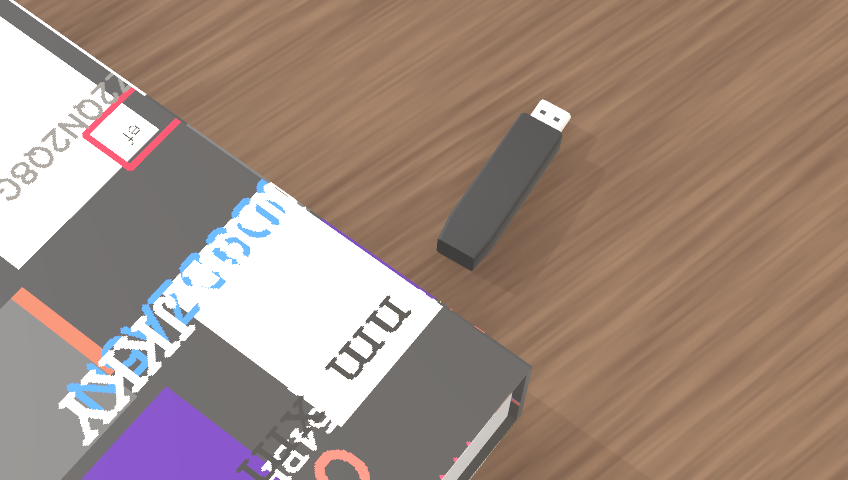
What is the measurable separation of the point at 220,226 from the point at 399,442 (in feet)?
0.196

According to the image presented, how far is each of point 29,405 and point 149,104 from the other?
71mm

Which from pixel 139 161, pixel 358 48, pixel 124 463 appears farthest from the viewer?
pixel 358 48

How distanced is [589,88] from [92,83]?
11.7cm

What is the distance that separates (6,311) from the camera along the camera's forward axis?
31.3cm

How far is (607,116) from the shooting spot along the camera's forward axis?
37.1cm

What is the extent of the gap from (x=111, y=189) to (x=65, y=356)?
0.125 ft

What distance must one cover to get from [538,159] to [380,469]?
3.56 inches

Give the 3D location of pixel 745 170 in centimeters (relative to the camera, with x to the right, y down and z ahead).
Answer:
(7.5, -1.6, 36.5)

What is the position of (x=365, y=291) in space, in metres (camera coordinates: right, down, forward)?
(-0.012, 0.010, 0.318)

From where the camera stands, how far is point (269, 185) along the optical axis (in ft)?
1.076

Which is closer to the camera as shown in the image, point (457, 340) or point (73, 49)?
point (457, 340)

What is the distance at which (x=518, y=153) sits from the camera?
1.171ft

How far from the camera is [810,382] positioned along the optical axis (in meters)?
0.341

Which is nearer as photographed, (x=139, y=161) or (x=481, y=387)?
(x=481, y=387)

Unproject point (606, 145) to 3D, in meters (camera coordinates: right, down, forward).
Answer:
(0.043, -0.022, 0.367)

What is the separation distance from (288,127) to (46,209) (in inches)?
2.61

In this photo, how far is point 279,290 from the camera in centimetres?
31.7

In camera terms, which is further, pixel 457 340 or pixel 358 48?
pixel 358 48

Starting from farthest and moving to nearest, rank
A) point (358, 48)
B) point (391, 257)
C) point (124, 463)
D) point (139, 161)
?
point (358, 48) → point (391, 257) → point (139, 161) → point (124, 463)

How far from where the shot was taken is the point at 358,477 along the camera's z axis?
300mm

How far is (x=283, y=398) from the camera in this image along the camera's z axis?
30.6 centimetres

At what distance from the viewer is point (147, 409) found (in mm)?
305
